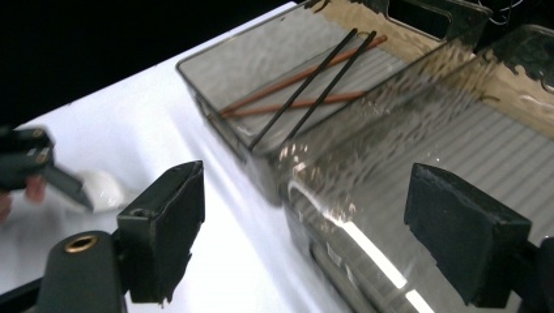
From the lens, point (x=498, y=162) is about 0.245m away.
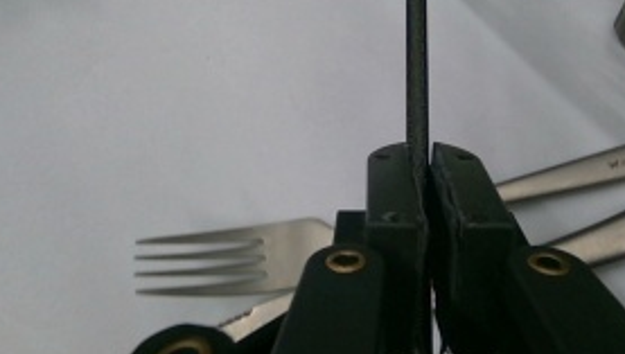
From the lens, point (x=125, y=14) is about 0.242m away.
